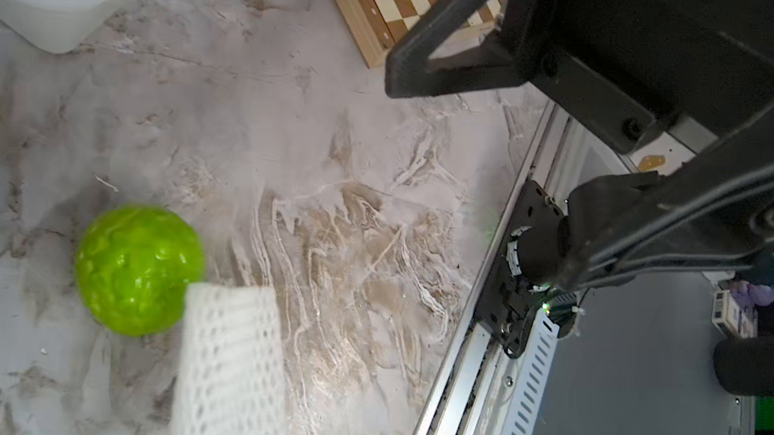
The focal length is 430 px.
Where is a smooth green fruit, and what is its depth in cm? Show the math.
Pixel: (140, 256)
Endpoints: (83, 238), (184, 294)
Apparent size = √((184 − 83)² + (294 − 238)²) = 115 px
True size ≈ 6.2 cm
Depth = focal length × true size / apparent size = 430 × 6.2 / 115 = 23.2 cm
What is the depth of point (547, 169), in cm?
55.7
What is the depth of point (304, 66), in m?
0.401
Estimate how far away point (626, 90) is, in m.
0.147
